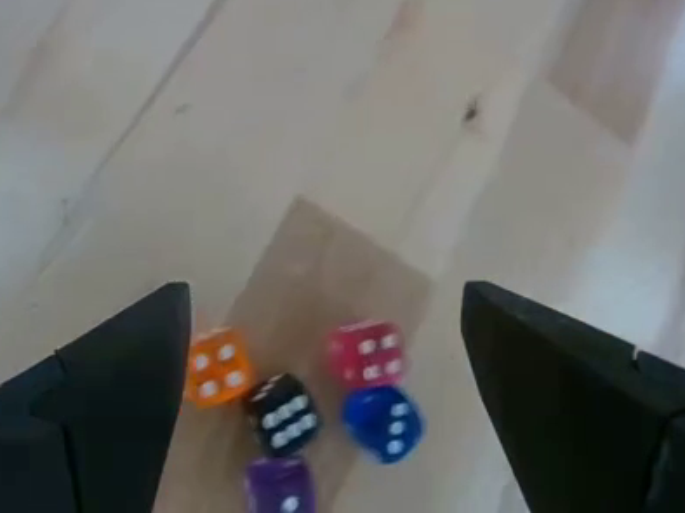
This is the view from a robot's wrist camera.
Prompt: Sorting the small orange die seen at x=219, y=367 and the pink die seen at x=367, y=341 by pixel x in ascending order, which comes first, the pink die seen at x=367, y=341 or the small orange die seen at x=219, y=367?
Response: the small orange die

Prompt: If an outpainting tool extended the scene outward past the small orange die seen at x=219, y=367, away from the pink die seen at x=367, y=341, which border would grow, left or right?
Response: left

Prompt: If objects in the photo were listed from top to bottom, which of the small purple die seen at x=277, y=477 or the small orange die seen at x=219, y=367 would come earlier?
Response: the small orange die

